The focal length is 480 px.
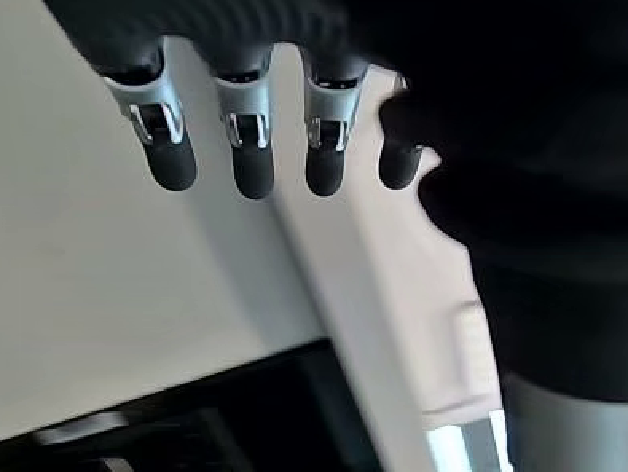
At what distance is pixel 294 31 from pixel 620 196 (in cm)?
5.1

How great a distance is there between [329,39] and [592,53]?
0.04 m

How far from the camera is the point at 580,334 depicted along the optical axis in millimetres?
74

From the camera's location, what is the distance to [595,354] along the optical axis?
75mm

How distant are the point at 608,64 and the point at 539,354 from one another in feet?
0.17

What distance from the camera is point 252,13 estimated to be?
0.239 feet

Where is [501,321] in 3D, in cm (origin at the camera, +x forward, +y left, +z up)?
(8.6, -3.5, -1.6)

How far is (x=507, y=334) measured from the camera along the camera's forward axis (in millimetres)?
85

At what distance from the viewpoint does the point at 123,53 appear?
0.09 m

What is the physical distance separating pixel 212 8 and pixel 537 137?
0.162ft

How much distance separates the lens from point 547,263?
0.07 metres

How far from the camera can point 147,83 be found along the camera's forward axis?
0.14m

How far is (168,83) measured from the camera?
147mm

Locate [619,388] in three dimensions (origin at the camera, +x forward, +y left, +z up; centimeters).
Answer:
(7.5, -5.1, -2.6)

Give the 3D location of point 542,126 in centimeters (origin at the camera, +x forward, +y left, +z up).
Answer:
(5.5, -2.7, 1.3)

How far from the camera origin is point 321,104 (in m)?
0.15
